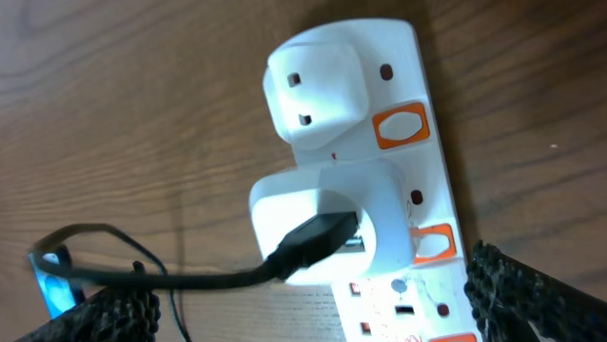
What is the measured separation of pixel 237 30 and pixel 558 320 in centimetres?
18.6

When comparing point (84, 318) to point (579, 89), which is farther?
point (579, 89)

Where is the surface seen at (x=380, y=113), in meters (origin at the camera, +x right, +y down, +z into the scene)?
(0.032, -0.024, 0.132)

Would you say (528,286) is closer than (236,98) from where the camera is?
Yes

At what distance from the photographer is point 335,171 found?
12.0 centimetres

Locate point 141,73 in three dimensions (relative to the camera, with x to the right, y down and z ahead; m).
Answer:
(-0.115, -0.069, 0.223)

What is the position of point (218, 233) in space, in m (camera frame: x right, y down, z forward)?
(-0.062, 0.045, 0.228)

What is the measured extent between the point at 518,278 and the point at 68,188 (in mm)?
360

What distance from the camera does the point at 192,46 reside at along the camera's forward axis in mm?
199

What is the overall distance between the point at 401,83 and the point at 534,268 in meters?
0.106

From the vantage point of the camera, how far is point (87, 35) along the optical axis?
9.41 inches

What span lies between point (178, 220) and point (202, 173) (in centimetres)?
5.0

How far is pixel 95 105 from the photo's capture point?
254 mm

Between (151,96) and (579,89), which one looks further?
(151,96)

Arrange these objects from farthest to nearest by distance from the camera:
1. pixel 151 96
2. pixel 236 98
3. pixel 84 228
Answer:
pixel 84 228, pixel 151 96, pixel 236 98

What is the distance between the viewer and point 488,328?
0.085 metres

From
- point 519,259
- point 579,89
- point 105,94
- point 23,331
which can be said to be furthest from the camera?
point 23,331

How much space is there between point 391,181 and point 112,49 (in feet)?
0.752

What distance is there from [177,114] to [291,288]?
0.466 ft

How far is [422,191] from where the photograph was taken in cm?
13.6

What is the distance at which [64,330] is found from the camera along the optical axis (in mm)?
64

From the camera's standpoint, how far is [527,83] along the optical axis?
13.0cm

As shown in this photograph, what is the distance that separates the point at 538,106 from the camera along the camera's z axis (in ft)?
0.430
